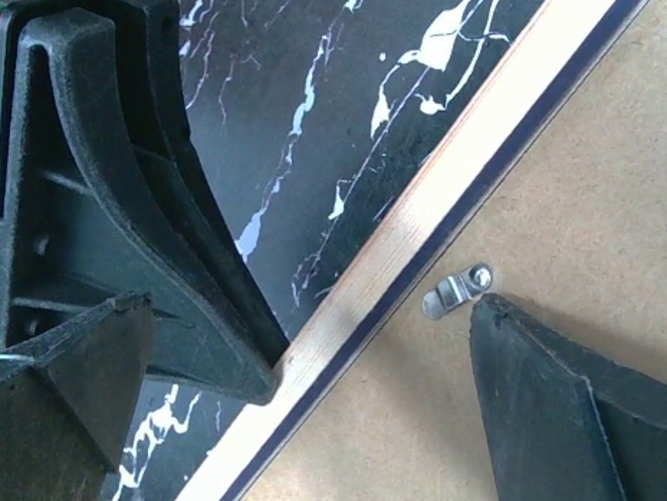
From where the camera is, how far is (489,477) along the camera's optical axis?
0.497ft

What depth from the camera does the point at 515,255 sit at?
0.15 metres

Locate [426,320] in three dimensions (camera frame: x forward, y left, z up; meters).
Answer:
(0.169, -0.025, -0.019)

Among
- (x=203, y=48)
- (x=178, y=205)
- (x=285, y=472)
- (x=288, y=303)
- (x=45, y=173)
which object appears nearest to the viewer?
(x=45, y=173)

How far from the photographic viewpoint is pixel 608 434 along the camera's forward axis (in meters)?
0.08

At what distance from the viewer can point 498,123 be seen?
15.6cm

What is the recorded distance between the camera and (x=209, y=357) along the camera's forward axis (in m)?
0.18

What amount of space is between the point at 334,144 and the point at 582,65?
3.69 inches

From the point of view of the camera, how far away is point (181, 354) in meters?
0.19

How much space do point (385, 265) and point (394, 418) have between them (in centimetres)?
4.2

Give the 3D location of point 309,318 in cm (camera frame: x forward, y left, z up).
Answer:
(20.3, 0.8, -2.2)

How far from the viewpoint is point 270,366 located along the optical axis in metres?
0.20

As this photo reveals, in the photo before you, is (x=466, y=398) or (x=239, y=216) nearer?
(x=466, y=398)

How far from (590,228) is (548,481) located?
0.06 meters

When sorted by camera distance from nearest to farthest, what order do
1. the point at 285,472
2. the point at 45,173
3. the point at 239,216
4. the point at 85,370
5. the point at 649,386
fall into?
the point at 649,386 < the point at 85,370 < the point at 45,173 < the point at 285,472 < the point at 239,216

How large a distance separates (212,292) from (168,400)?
124 mm

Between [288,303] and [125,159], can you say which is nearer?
[125,159]

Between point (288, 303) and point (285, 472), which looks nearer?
point (285, 472)

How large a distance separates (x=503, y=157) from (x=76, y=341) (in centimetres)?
10.6

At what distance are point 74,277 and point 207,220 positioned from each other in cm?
4.0

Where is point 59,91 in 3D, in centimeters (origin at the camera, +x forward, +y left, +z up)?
(13.4, 5.9, 3.4)

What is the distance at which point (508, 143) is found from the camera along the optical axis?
0.15 m

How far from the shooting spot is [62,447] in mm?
102
